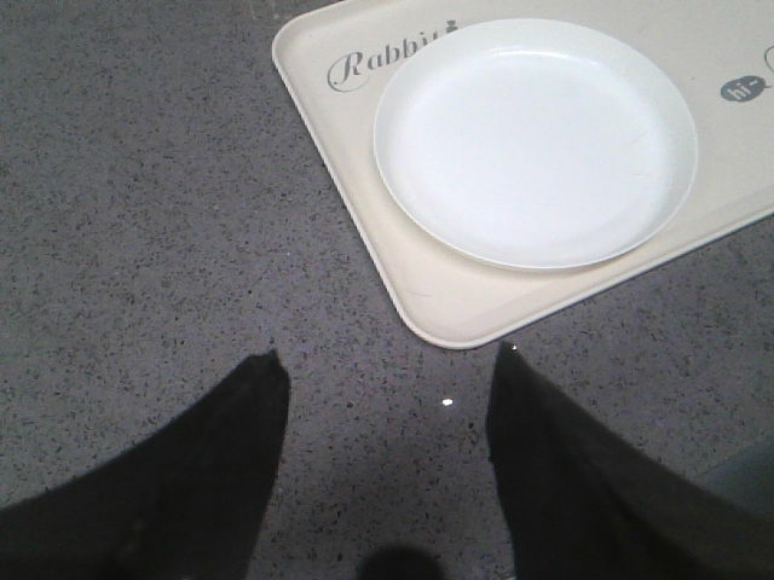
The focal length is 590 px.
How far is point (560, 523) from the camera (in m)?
0.09
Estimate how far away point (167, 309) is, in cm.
32.5
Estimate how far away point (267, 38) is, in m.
0.42
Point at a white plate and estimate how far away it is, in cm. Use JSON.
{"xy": [536, 144], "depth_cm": 36.2}
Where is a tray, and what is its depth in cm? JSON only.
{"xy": [336, 54], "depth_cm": 41.0}
